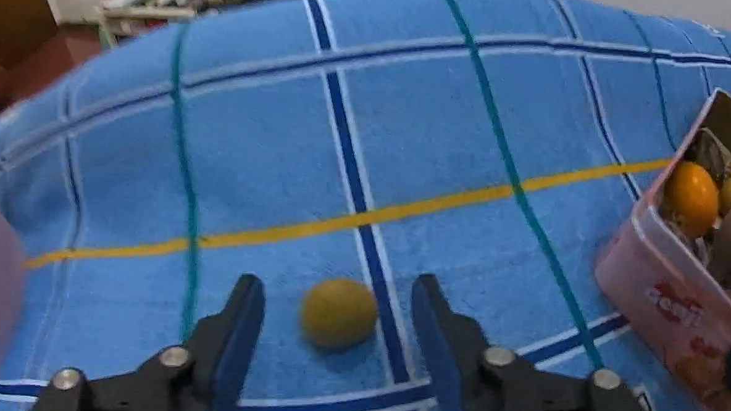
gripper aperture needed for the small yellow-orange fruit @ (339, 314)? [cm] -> 2.8 centimetres
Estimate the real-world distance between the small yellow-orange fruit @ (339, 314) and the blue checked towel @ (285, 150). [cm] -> 8.3 centimetres
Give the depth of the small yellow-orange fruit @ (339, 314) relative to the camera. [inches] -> 4.9 inches
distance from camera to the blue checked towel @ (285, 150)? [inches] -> 6.9 inches
